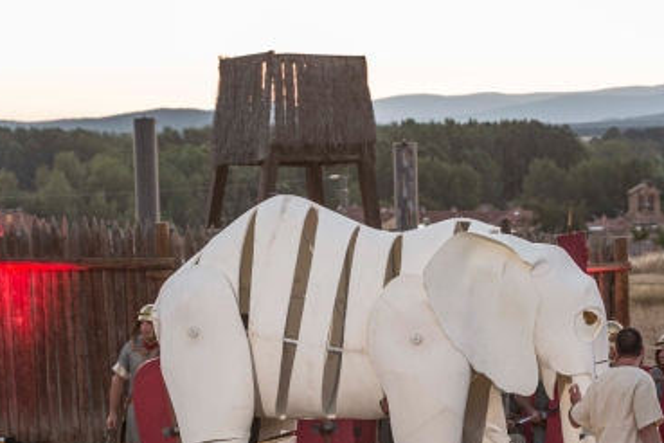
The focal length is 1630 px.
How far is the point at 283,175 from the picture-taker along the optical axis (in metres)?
68.5

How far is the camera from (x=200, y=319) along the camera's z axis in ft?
34.4

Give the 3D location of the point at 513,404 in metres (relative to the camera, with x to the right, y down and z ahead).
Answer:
(1.44, 1.45, 12.90)

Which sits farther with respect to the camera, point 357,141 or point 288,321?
point 357,141

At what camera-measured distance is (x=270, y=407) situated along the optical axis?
10502mm

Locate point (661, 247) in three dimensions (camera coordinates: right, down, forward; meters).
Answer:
(11.42, 0.91, 56.50)

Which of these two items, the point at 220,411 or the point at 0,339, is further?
the point at 0,339

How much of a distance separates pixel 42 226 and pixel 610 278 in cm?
604

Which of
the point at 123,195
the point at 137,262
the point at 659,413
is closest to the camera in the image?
the point at 659,413

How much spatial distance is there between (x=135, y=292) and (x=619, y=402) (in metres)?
8.53

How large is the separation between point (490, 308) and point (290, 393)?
54.7 inches

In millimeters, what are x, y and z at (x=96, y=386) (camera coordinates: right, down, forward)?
(-2482, 1734, 17094)

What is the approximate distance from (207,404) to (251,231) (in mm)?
1153

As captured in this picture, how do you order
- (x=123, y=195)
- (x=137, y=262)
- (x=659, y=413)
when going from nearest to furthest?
(x=659, y=413) → (x=137, y=262) → (x=123, y=195)

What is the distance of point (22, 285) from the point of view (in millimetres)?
17401

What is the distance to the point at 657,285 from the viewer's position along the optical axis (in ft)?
125

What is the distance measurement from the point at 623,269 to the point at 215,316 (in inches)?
282

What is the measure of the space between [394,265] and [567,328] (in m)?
1.16

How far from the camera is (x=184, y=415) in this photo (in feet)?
34.8

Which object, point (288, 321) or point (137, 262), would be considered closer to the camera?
point (288, 321)

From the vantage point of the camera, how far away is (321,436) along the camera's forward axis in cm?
1232

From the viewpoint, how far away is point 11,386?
17.4 m

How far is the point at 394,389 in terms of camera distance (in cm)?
998
